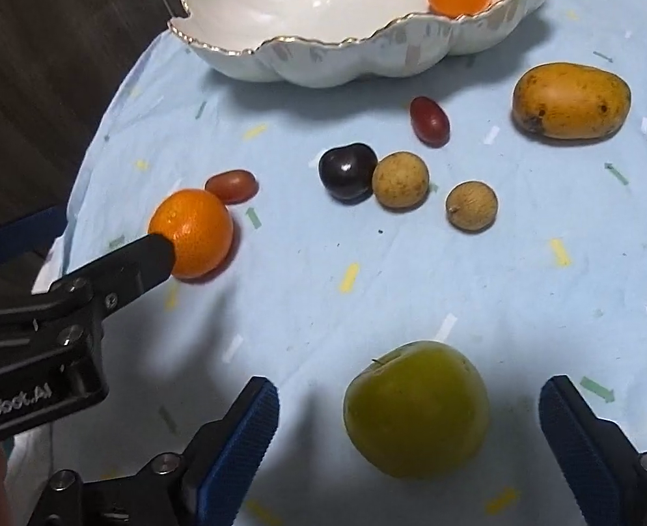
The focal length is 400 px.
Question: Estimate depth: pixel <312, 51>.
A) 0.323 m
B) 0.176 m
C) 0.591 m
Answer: B) 0.176 m

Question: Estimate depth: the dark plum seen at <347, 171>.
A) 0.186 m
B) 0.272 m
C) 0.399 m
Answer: A) 0.186 m

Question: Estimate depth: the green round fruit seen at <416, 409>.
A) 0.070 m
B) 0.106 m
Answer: B) 0.106 m

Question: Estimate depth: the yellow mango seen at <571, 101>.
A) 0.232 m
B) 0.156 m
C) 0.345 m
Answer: B) 0.156 m

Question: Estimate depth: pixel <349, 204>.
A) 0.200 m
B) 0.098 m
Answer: A) 0.200 m

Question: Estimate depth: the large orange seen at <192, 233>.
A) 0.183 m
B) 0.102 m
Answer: A) 0.183 m

